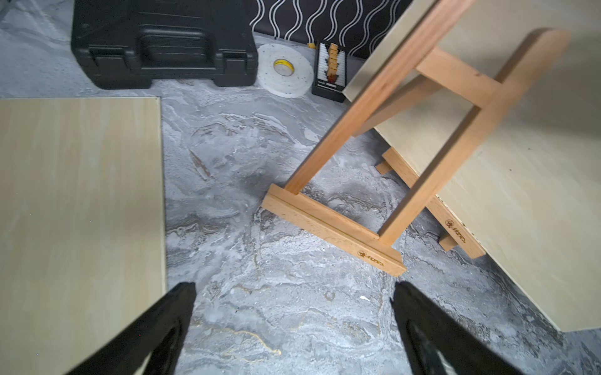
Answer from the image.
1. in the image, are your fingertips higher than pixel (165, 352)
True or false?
True.
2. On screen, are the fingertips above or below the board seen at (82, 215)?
The fingertips appear below the board seen at (82, 215) in the camera image.
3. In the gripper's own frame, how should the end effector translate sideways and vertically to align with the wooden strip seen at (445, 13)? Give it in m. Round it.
Aligning the claw with the wooden strip seen at (445, 13) in the gripper's own frame takes 0.10 metres right and 0.12 metres up.
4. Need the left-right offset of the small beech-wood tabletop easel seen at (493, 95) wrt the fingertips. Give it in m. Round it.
Best guess: 0.15 metres right.
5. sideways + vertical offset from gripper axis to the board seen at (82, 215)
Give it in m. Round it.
The sideways and vertical offset from the gripper's axis to the board seen at (82, 215) is 0.24 metres left and 0.06 metres down.
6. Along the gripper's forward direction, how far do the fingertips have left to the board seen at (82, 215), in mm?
132 millimetres from the fingertips.
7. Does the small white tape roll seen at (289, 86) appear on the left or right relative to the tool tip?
My answer: left.
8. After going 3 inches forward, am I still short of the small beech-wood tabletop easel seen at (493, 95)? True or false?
true
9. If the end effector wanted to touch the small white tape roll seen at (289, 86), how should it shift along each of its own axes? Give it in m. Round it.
Move the gripper 0.01 metres left, 0.05 metres up and 0.36 metres forward.
